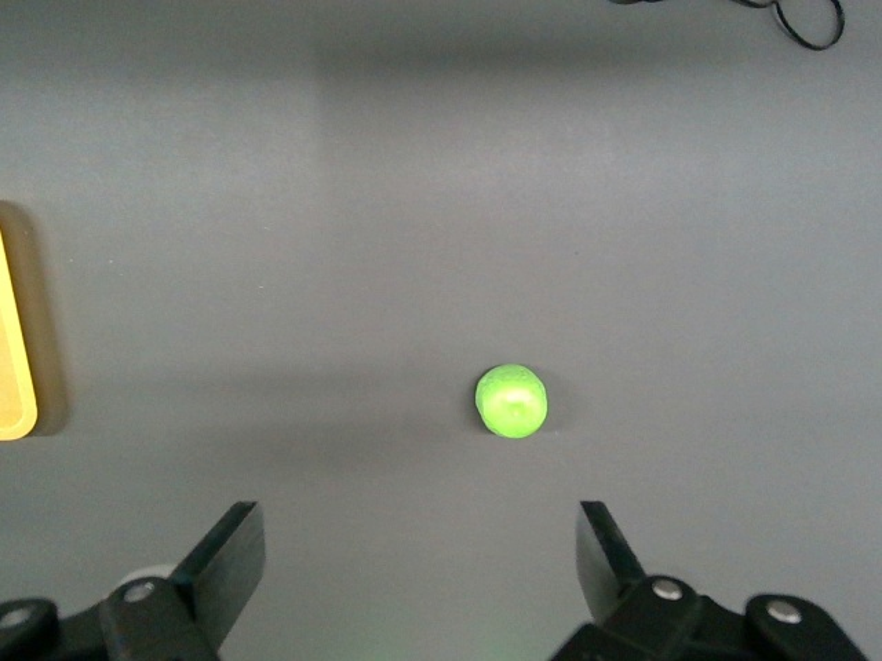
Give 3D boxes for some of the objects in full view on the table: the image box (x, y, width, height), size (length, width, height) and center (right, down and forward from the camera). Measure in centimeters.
green ball: [475, 364, 72, 74], [7.0, 6.6, 6.8], [7.2, 6.8, 56.9] cm

